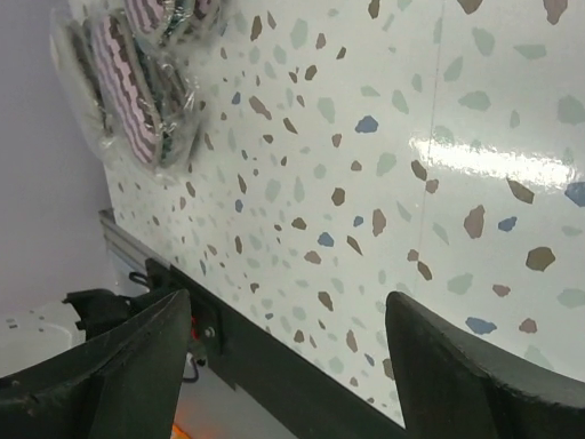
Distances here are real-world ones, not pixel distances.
Input: Please give distance of point (105,118) from point (90,56).
Output: That's roughly 3.0 inches.
Input: What is the distance between the camera and point (185,90)?
Output: Looks like 17.4 inches.
Input: Is the gap between the camera and point (344,104) smaller than 20 inches?
Output: Yes
Input: How far does point (342,282) lie from the point of view of this shot?
Output: Depth: 14.2 inches.
Input: distance from camera to point (155,366)?
Output: 4.2 inches or so.
Input: distance between point (342,282) and point (119,305)?
Output: Estimated: 12.7 inches.
Input: Point (155,366) from point (185,90), distance?
Output: Straight line: 14.9 inches.
